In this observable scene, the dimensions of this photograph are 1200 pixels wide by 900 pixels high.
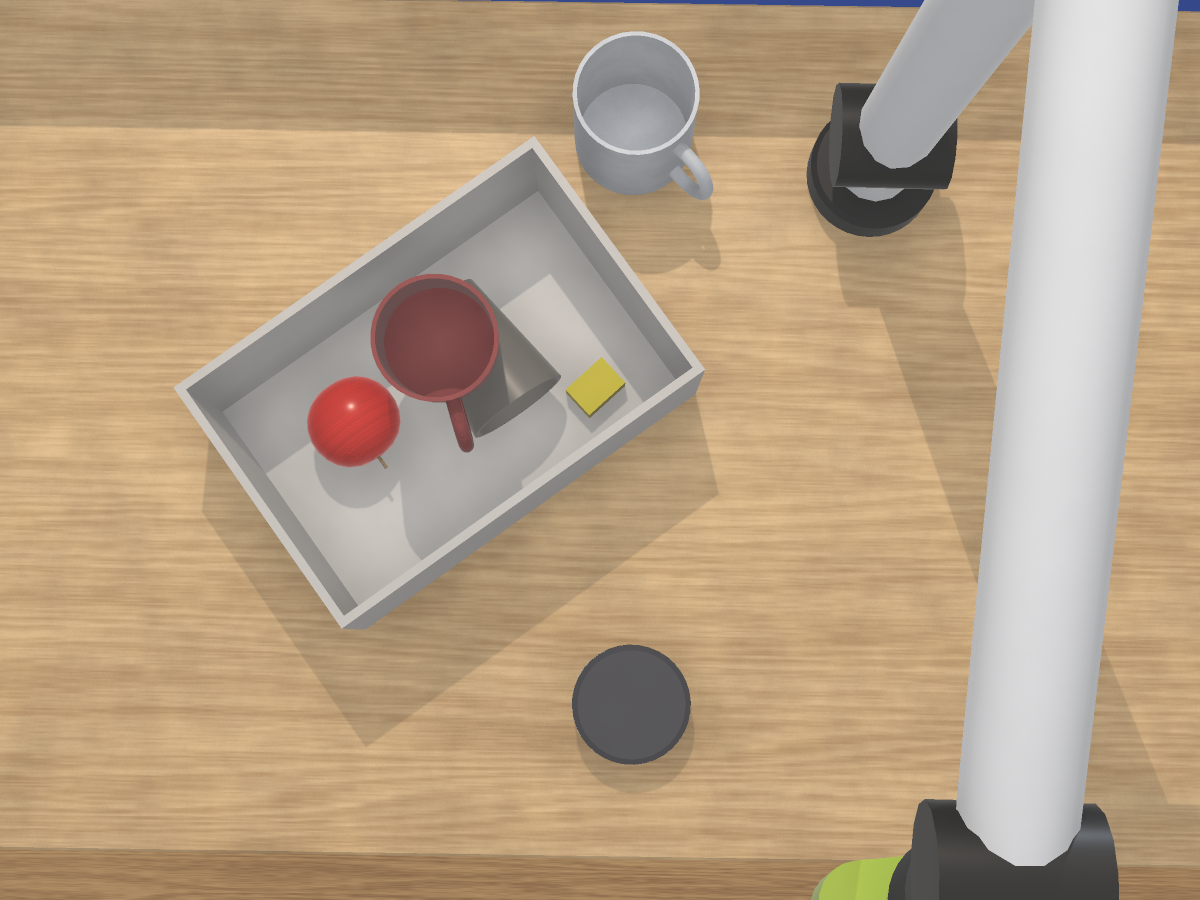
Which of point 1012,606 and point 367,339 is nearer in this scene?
point 1012,606

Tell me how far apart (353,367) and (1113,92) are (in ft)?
2.452

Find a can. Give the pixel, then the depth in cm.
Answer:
(631, 704), 126.2 cm

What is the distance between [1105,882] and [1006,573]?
0.478 feet

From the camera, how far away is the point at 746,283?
1330 millimetres

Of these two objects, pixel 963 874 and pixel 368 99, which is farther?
pixel 368 99

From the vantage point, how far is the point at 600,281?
1.327m

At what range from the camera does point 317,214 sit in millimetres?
1336

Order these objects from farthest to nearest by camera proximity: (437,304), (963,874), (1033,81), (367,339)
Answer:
(367,339) > (437,304) > (963,874) > (1033,81)

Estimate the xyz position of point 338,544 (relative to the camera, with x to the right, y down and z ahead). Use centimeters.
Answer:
(-19.3, 7.0, 130.6)

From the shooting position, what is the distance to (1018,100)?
1345 mm

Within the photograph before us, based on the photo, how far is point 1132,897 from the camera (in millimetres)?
2207

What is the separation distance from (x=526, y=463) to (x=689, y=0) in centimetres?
69.8

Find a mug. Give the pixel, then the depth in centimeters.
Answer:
(436, 343), 124.0 centimeters

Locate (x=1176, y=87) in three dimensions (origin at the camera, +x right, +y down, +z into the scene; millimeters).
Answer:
(438, -275, 1346)

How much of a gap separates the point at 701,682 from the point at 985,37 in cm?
56.0

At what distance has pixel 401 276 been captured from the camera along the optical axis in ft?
4.268

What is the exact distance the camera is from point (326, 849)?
1.286 metres

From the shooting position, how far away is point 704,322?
1.327 m
